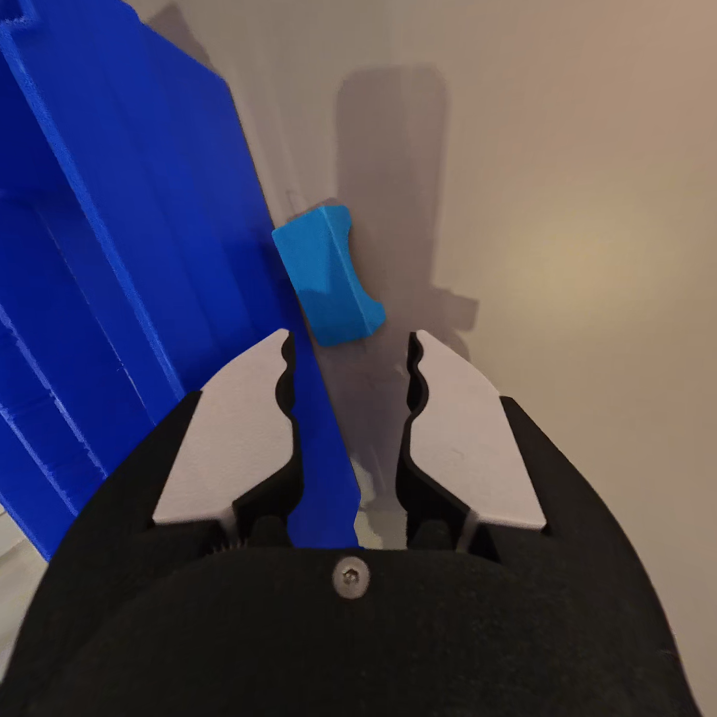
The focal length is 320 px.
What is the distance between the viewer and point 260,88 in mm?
150

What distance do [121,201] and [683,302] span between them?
206 mm

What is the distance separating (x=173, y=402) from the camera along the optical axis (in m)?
0.269

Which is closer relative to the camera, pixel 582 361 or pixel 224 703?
pixel 224 703

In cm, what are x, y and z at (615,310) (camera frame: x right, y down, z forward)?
(11.3, -2.1, 14.0)

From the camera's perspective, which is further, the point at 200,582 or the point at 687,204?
the point at 687,204

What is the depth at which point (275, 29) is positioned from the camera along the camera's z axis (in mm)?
138

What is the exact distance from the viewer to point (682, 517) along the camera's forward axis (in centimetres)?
16.8

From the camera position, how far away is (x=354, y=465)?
0.232 m

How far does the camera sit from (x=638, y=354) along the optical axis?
0.474 feet

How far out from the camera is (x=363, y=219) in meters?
0.160

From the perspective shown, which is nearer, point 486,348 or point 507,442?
point 507,442

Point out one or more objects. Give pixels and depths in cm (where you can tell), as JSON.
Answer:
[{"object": "blue bin", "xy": [97, 260]}, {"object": "light blue arch block", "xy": [329, 277], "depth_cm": 14.6}]

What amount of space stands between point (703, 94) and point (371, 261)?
13.0cm

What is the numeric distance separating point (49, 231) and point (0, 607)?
2624mm

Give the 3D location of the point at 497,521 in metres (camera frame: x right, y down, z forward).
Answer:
(0.027, 0.031, 0.062)

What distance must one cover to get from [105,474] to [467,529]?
0.300 m

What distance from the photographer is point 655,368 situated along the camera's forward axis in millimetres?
144
